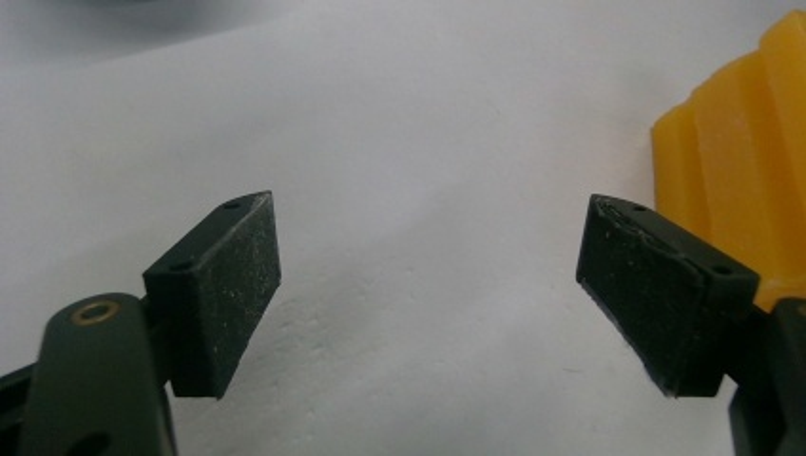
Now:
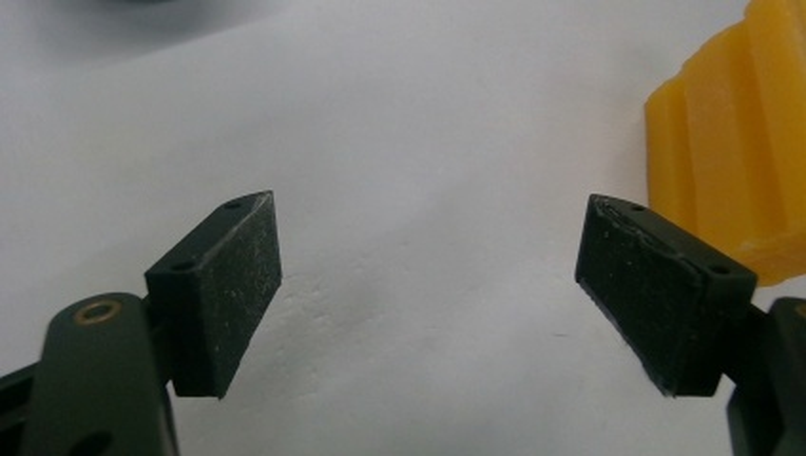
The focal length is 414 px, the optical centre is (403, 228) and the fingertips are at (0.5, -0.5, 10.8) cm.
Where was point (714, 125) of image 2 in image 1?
[730, 156]
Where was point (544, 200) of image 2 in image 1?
[549, 220]
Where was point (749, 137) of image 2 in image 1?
[770, 171]
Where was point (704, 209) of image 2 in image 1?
[721, 240]
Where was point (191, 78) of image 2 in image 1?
[184, 80]
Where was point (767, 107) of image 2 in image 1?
[789, 140]
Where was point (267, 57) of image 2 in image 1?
[267, 61]
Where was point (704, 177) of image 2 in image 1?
[720, 208]
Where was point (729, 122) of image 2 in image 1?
[746, 153]
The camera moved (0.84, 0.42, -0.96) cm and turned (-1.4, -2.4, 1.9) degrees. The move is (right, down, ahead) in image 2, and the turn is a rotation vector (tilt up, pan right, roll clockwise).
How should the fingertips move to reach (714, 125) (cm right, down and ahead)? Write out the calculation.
Same point in image 1: (730, 156)
Lens distortion: small
With the camera's turn undone = (730, 156) rotated by (1.4, 2.4, -1.9) degrees = (758, 131)
Disparity in x = 758 - 714 = 44 px
Pixels from centre = 758 - 403 = 355 px
Depth = (focal length · move right - pixels from centre · move ahead) / disparity = (414 · 0.84 - 355 · (-0.96)) / 44 = (347.76 - (-340.8)) / 44 = 688.56 / 44 = 15.6 cm
Right of the camera = (x - centre x) · depth / focal length = (714 - 403) · 15.6 / 414 = 11.7 cm
Down from the camera = (y - centre y) · depth / focal length = (125 - 228) · 15.6 / 414 = -3.9 cm
From the fingertips = (right, down, depth) - fingertips = (11.7, -3.9, 15.6) - (0.5, -0.5, 10.8) = (11.2, -3.4, 4.8) cm
Would the fingertips close on that exact spot? no
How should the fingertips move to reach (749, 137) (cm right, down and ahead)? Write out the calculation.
Same point in image 1: (770, 171)
Lens distortion: small
With the camera's turn undone = (770, 171) rotated by (1.4, 2.4, -1.9) degrees = (801, 145)
Disparity in x = 801 - 749 = 52 px
Pixels from centre = 801 - 403 = 398 px
Depth = (focal length · move right - pixels from centre · move ahead) / disparity = (414 · 0.84 - 398 · (-0.96)) / 52 = (347.76 - (-382.08)) / 52 = 729.84 / 52 = 14.0 cm
Right of the camera ≈ 11.9 cm
Down from the camera ≈ -3.1 cm
From the fingertips = (right, down, depth) - fingertips = (11.9, -3.1, 14.0) - (0.5, -0.5, 10.8) = (11.4, -2.6, 3.2) cm
Would the fingertips close on that exact spot? no
